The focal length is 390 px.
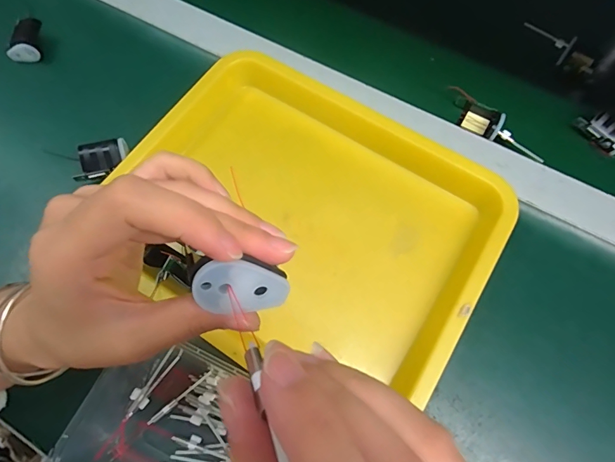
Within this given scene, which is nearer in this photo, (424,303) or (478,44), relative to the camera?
(424,303)

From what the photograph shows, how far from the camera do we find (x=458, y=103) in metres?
0.422

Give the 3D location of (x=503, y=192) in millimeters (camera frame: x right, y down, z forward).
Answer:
(174, -34, 345)

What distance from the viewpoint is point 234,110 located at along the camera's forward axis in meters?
0.399

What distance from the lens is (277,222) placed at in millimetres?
366

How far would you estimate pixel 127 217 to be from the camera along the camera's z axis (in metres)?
0.116

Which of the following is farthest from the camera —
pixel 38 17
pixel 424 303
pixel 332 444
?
pixel 38 17

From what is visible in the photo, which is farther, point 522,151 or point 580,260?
point 522,151

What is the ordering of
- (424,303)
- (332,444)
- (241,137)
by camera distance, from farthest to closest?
(241,137) > (424,303) > (332,444)

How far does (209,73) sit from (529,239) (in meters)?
0.353

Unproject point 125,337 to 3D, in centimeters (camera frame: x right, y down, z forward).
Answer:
(-6.9, 4.0, 14.7)

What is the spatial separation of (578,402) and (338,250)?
231 mm

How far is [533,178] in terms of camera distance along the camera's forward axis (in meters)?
0.384

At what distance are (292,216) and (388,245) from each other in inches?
3.70

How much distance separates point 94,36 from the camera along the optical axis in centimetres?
45.2

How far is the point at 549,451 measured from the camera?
0.987 feet

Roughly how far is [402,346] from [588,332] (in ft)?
0.537

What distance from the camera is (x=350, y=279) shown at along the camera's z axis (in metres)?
0.356

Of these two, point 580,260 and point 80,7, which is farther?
point 80,7

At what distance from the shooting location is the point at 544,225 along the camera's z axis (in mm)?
364

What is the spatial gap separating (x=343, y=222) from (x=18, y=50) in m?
0.402

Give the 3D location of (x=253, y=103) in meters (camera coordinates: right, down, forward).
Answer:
(-0.056, -0.132, 0.402)
